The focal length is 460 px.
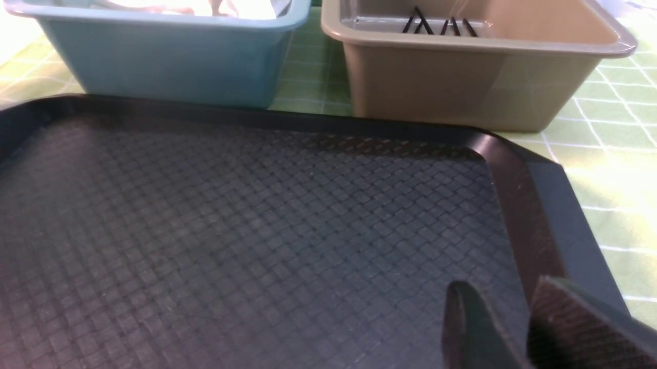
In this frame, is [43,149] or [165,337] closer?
[165,337]

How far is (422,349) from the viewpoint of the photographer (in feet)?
0.811

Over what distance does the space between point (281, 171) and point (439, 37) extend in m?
0.150

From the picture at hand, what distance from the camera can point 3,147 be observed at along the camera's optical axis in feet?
1.145

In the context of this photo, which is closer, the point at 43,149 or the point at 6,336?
the point at 6,336

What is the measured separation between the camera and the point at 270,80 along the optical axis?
399 millimetres

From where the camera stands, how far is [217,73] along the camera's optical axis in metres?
0.378

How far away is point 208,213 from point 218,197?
0.057 feet

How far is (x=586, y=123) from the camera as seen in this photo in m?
0.431

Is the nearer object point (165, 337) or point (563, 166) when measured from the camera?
point (165, 337)

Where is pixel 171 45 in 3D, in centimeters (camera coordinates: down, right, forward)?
(-11.2, -12.6, 35.3)

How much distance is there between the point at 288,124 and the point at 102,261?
0.177 metres

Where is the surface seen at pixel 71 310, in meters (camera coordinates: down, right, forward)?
(0.064, -0.146, 0.256)

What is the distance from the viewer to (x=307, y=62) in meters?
0.494

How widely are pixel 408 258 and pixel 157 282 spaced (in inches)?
5.96

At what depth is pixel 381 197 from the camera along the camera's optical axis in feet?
1.102

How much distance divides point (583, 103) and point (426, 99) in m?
0.188

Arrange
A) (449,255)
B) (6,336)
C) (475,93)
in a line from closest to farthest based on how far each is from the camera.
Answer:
(6,336) < (449,255) < (475,93)

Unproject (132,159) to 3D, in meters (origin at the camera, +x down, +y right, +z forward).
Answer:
(-0.026, -0.156, 0.355)

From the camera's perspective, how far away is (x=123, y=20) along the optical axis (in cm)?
33.0

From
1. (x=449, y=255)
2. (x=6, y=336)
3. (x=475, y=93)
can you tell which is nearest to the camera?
(x=6, y=336)

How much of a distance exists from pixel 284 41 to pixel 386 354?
0.837 ft

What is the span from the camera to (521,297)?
10.86 inches
